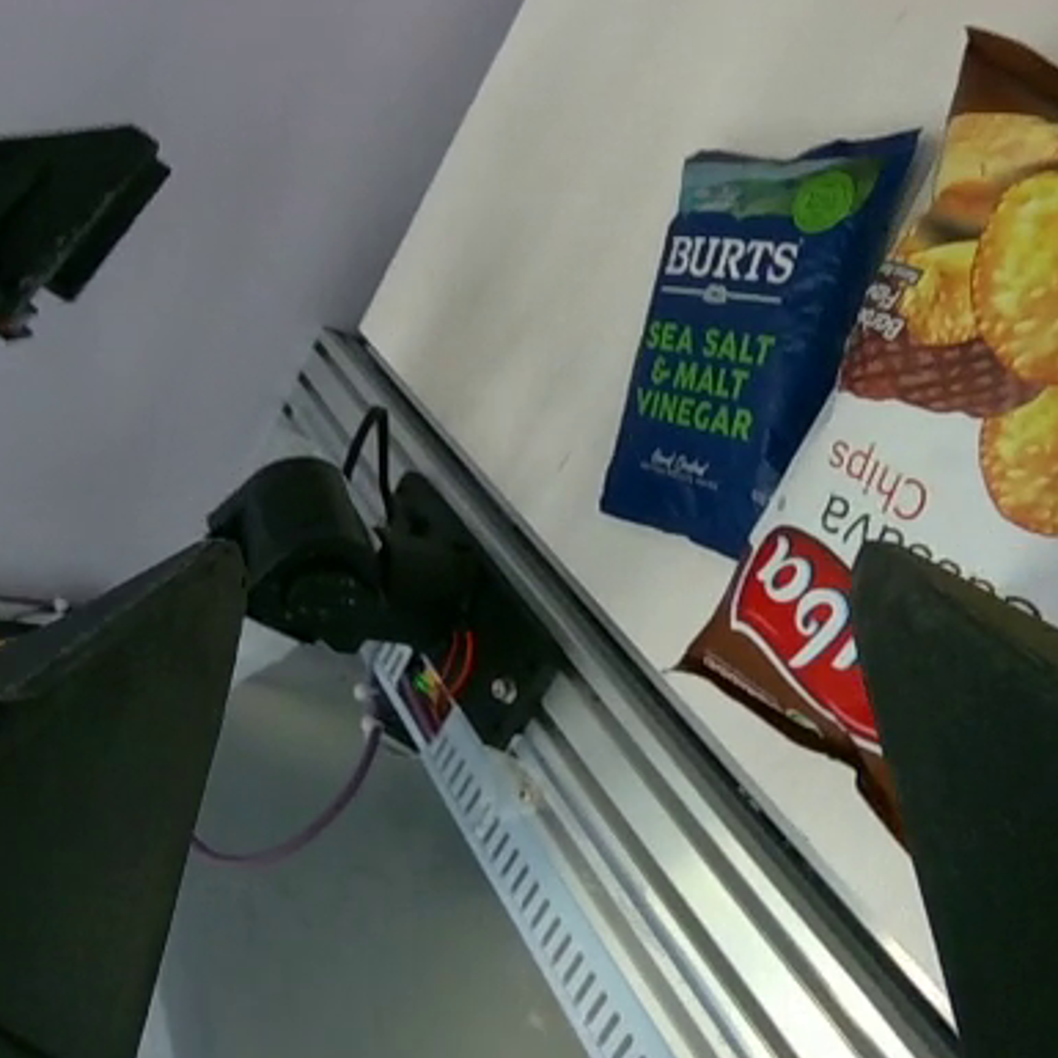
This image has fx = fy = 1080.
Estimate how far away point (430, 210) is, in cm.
79.7
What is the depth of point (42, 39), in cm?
67.1
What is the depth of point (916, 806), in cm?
12.4
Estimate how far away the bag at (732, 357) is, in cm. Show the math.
Physical span ≈ 18.5 cm
Edge pixels: (672, 530), (803, 154)
Span in pixels = √((803 − 672)² + (530 − 154)²) = 398 px
Depth = focal length × physical span ÷ span in pixels = 1080 × 18.5 ÷ 398 = 50.2 cm
